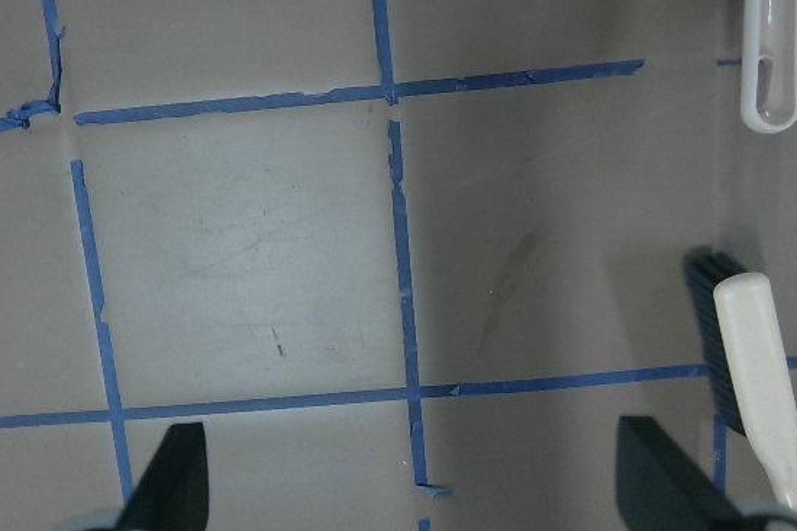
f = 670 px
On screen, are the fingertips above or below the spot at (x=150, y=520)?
above
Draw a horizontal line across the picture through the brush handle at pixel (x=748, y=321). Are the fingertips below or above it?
below
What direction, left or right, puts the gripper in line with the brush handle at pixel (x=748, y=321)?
right
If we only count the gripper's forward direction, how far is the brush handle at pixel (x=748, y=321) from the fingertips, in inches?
12
